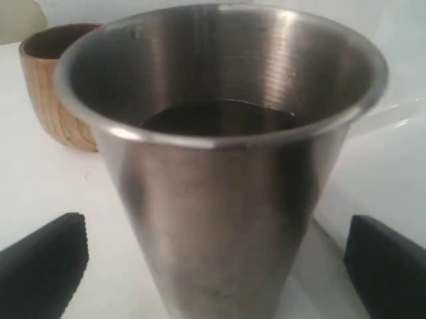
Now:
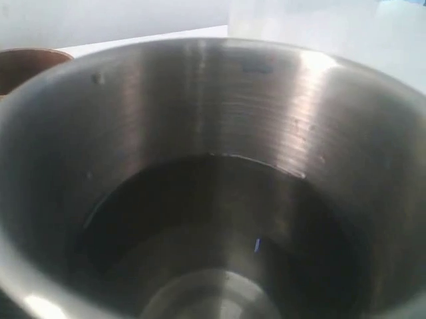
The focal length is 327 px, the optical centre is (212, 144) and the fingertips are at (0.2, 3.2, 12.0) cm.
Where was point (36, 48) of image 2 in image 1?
[87, 23]
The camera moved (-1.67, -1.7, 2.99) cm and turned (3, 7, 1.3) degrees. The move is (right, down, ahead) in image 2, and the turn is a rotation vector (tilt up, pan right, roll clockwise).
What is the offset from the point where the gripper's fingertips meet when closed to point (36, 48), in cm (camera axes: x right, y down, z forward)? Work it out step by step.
In image 1: (87, 23)
Lens distortion: small
Corrected for the turn = (87, 23) rotated by (-3, -7, -1.3) degrees = (39, 39)
Shift in y = 39 - 48 = -9 px, too small to triangulate
Depth by eye ~ 20.5 cm
Right of the camera ~ -10.9 cm
Down from the camera ~ -5.9 cm
From the fingertips = (right, down, depth) - fingertips = (-10.9, -5.9, 20.5) - (0.2, 3.2, 12.0) = (-11.1, -9.1, 8.5) cm
Between the fingers? no
